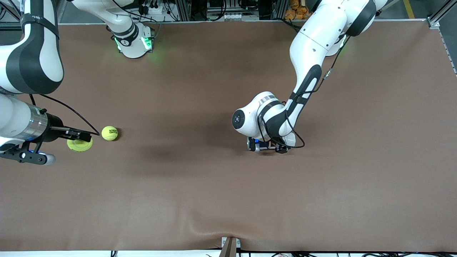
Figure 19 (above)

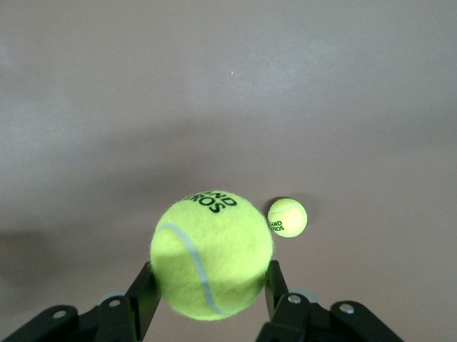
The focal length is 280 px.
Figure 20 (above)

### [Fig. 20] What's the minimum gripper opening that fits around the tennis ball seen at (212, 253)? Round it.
6 centimetres

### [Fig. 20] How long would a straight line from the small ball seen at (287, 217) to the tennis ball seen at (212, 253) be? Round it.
35 centimetres

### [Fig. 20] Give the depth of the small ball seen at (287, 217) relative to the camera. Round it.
46 centimetres

